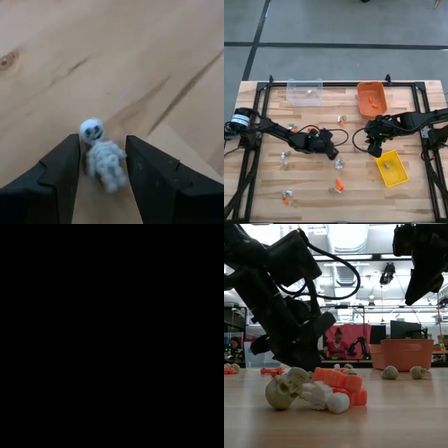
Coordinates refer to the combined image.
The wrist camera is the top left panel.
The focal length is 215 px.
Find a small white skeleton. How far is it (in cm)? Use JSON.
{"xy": [102, 159], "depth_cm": 10.1}
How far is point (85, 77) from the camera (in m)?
0.123
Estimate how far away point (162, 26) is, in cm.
14.1
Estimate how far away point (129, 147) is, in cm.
9.9
